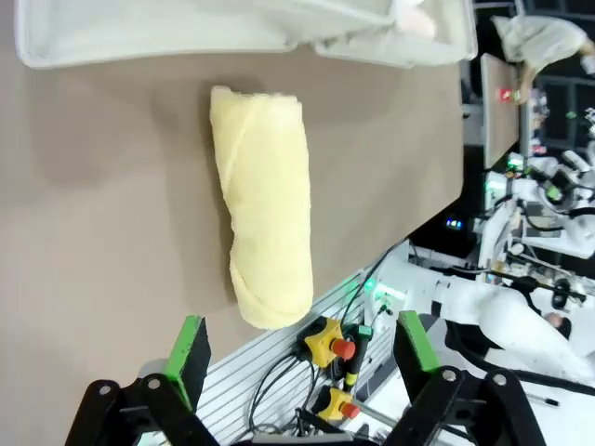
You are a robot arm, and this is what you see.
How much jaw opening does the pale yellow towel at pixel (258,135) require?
7.1 cm

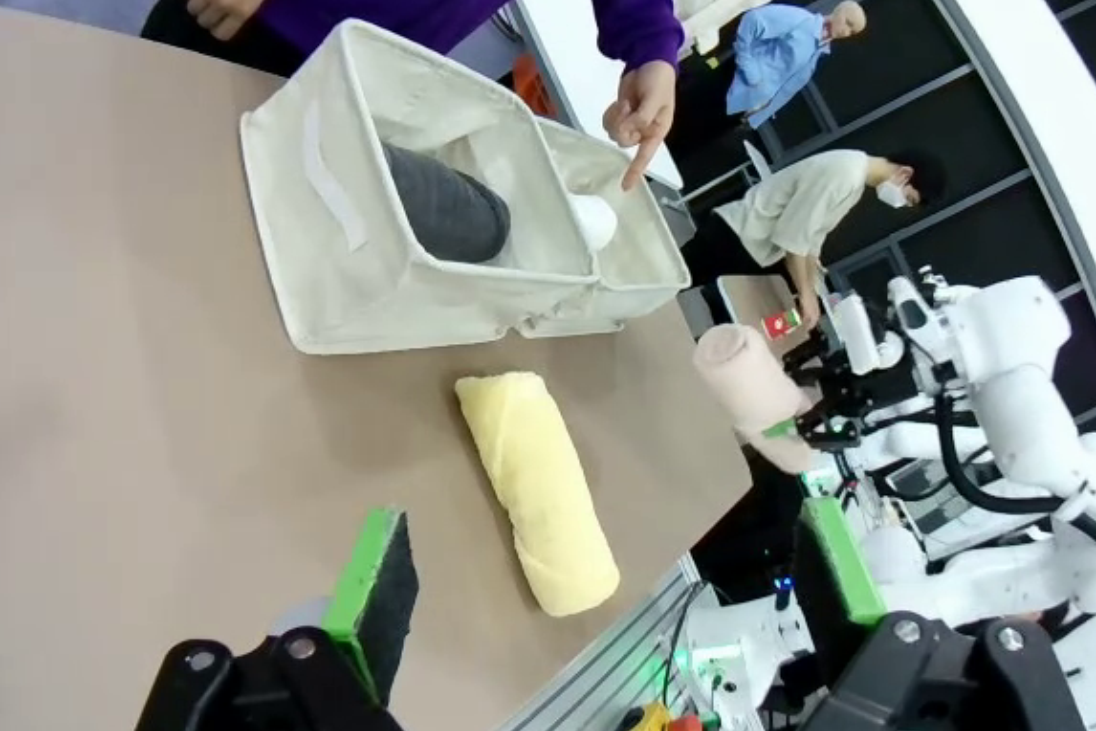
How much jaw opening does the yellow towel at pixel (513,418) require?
7.4 cm

